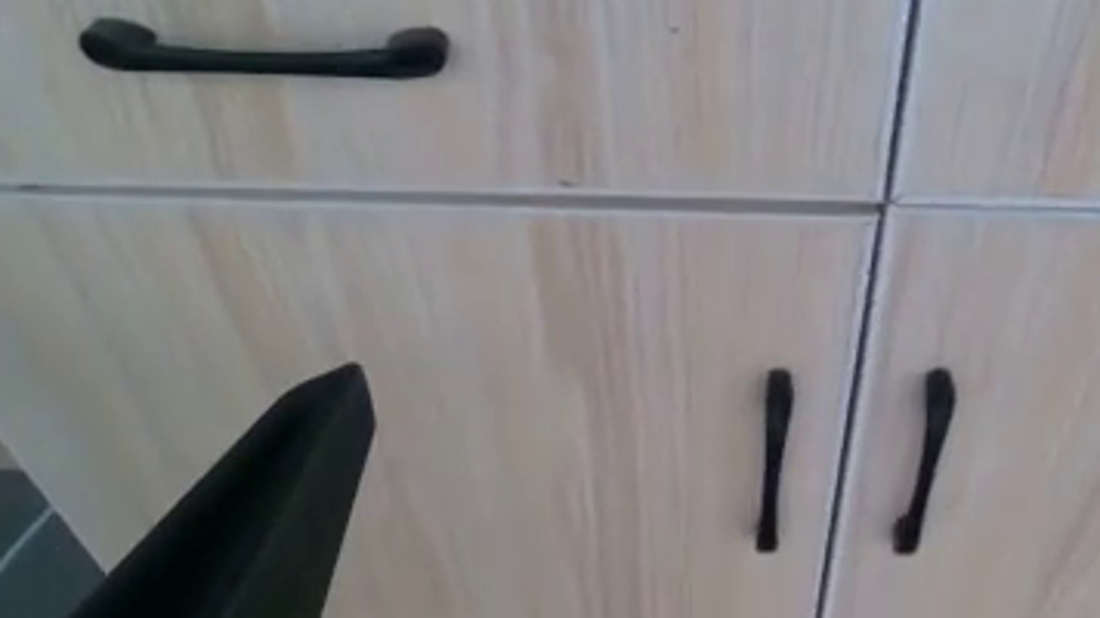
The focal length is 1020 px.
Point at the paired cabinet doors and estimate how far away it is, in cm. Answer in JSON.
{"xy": [634, 591], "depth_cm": 60.9}
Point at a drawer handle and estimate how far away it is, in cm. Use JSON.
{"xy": [267, 63], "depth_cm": 35.2}
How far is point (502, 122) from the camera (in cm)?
38.5
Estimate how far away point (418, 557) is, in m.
0.597
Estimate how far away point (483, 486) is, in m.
0.545
